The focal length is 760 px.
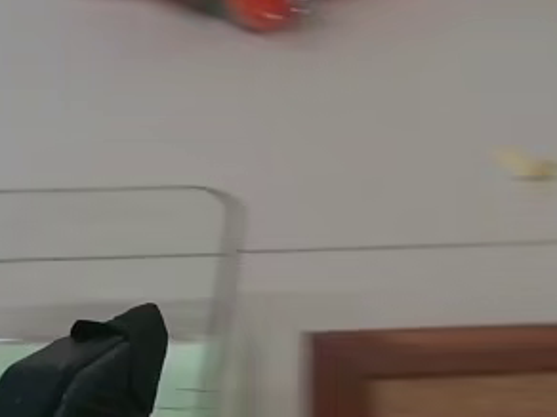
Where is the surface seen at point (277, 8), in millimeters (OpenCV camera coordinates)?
(1, -112, 431)

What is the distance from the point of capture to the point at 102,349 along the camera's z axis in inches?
3.49

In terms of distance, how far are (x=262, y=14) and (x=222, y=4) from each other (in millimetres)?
54

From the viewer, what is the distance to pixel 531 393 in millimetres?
198

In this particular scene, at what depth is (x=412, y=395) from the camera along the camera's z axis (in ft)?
0.661

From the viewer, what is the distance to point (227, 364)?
0.223 metres

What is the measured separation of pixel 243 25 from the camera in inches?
18.05

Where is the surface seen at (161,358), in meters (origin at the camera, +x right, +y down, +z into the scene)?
(-0.016, 0.021, 0.104)

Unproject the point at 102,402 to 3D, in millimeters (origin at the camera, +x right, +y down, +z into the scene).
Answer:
(-19, 21, 81)

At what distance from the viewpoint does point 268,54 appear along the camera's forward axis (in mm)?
422

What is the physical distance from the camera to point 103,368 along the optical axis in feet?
0.275

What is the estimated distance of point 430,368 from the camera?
0.685ft

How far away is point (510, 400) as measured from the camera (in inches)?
7.74
